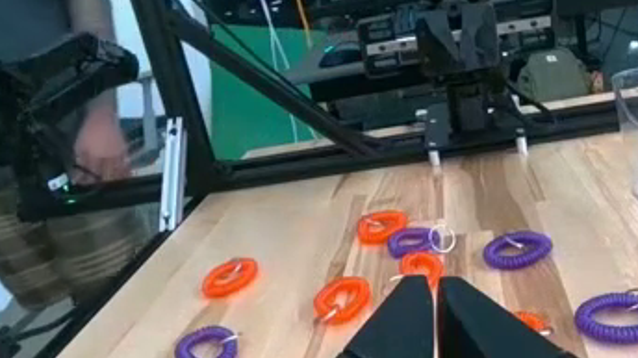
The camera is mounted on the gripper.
Query: Going left to right through the image, is the orange coil located at (332, 314) the first of the purple coil located at (629, 334) and the orange coil located at (332, 314) you would count?
Result: Yes.
Query: Is the purple coil located at (629, 334) in the direction the gripper goes when it moves right in the camera image?
Result: Yes.
